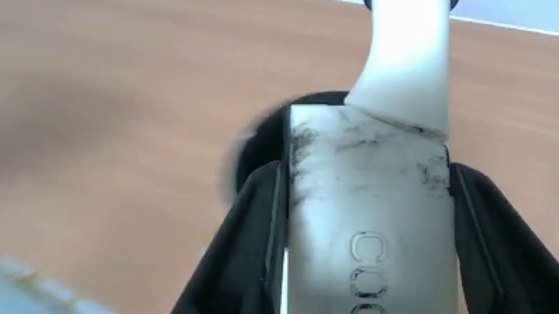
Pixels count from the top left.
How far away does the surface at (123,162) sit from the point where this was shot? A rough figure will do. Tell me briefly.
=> The surface at (123,162) lies at roughly 25 in from the camera.
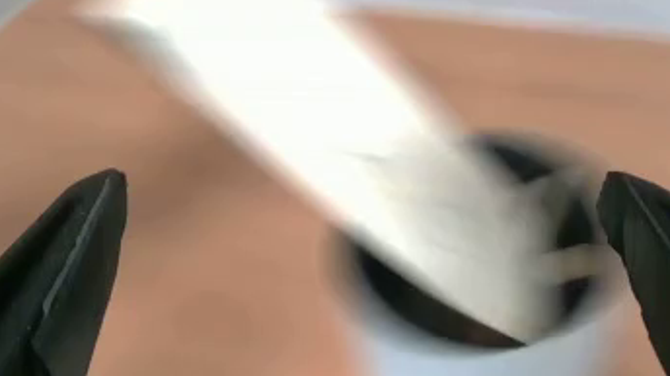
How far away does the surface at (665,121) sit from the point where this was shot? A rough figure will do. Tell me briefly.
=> The surface at (665,121) lies at roughly 24 in from the camera.
